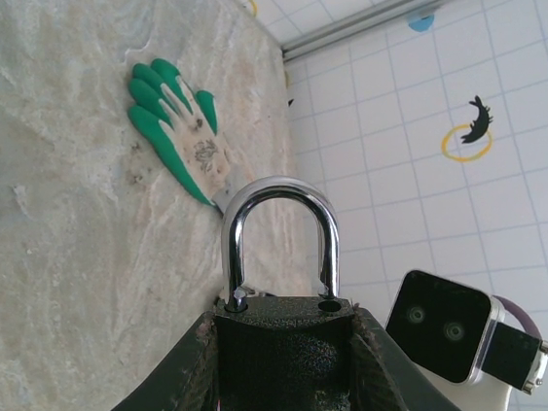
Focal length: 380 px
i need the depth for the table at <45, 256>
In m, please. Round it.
About 0.28 metres from the camera.
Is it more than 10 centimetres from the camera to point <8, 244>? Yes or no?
yes
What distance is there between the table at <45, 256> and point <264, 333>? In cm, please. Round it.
Straight line: 25 centimetres.
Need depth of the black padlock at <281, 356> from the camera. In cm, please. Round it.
I'd estimate 9 centimetres.
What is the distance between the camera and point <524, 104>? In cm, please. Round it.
The depth is 63 centimetres.
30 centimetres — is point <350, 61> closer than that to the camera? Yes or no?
no
